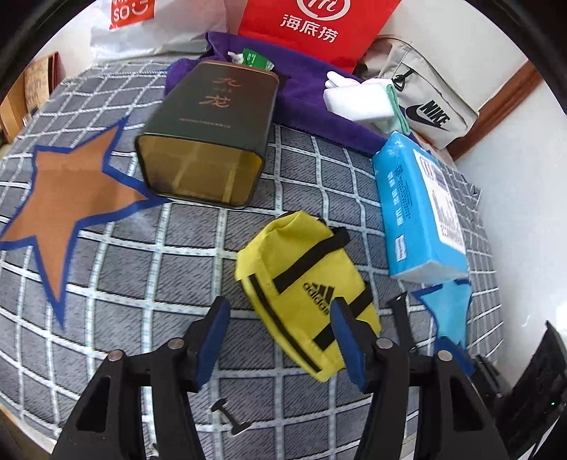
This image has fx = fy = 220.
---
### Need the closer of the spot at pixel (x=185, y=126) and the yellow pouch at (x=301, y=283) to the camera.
The spot at pixel (x=185, y=126)

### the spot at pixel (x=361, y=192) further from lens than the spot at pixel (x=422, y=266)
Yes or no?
Yes

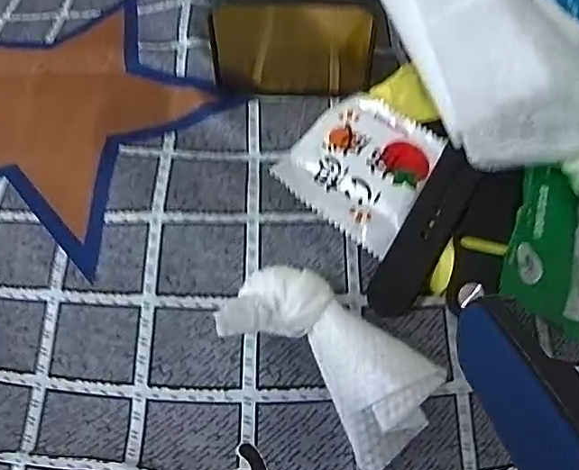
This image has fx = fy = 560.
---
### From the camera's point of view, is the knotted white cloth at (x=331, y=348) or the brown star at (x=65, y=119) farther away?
The brown star

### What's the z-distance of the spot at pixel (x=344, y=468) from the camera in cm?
Roughly 19.8 cm

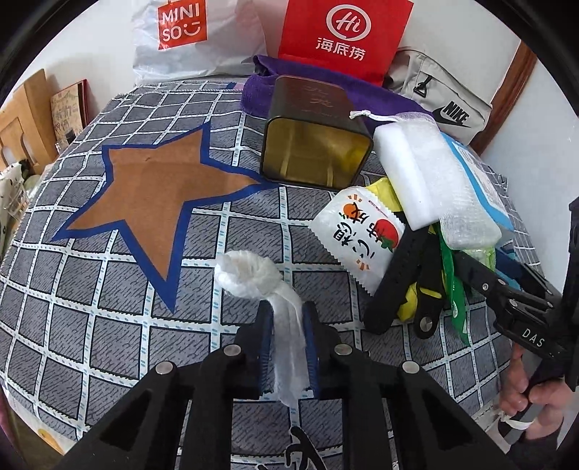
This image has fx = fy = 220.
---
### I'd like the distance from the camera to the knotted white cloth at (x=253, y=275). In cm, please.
Roughly 12.2 cm

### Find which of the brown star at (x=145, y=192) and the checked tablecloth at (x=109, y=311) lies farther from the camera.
The brown star

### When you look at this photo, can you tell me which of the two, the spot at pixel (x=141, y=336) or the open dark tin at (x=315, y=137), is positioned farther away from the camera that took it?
The open dark tin at (x=315, y=137)

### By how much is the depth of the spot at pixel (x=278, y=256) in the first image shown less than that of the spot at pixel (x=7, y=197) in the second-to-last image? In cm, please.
12.0 cm

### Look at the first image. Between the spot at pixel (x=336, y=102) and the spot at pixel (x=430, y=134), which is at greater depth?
The spot at pixel (x=430, y=134)

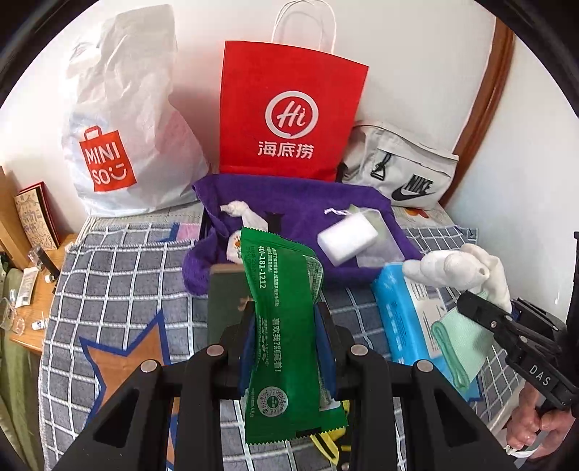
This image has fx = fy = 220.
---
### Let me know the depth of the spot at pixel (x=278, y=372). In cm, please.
Roughly 9.8 cm

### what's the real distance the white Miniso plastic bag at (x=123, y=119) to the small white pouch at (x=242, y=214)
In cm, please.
Roughly 22.7 cm

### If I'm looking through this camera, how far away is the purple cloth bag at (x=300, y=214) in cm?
Roughly 38.2 cm

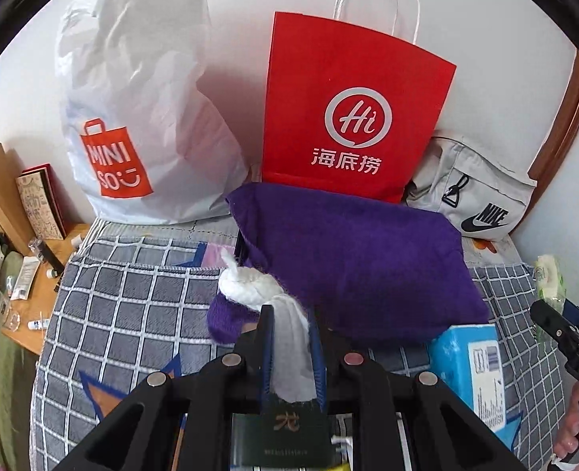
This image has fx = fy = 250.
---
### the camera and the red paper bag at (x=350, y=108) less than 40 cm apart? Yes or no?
Yes

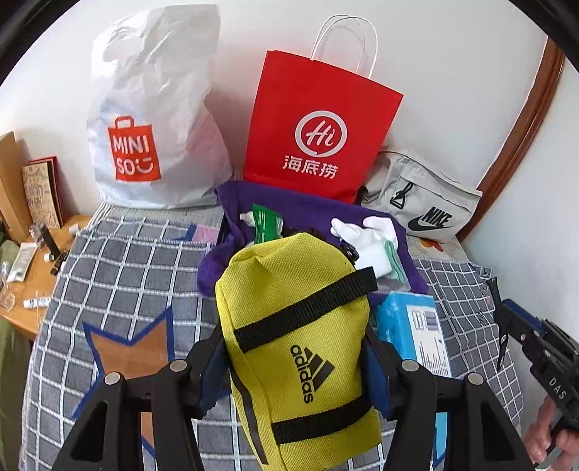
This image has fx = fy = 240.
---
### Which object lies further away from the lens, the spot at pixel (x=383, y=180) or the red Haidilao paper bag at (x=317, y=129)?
The spot at pixel (x=383, y=180)

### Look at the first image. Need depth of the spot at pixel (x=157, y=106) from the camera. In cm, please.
Roughly 16.7 cm

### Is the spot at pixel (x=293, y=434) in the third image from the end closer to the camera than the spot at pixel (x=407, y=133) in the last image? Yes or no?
Yes

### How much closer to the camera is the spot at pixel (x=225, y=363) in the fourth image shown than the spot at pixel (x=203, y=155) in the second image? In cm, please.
19.2 cm

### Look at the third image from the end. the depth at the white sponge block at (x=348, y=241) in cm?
Roughly 30.2 cm

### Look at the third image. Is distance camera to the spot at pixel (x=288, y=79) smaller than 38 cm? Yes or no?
Yes

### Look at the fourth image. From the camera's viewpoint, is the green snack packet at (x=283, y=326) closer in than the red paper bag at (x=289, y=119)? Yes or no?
Yes

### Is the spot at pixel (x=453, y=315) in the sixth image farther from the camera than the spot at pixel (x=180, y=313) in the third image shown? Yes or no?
Yes

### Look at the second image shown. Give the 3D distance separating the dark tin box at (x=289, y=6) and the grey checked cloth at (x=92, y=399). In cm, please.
Roughly 19.2 cm

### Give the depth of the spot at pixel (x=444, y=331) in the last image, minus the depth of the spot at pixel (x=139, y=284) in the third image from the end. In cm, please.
8.8 cm

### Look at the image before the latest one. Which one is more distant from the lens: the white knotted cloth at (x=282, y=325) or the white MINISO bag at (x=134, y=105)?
The white MINISO bag

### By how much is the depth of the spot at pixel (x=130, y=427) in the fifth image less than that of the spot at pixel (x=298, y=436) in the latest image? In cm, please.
3.0 cm

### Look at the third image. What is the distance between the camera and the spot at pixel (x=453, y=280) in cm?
Roughly 13.2 cm

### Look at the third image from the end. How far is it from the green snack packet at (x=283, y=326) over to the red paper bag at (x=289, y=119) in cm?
Roughly 32.2 cm

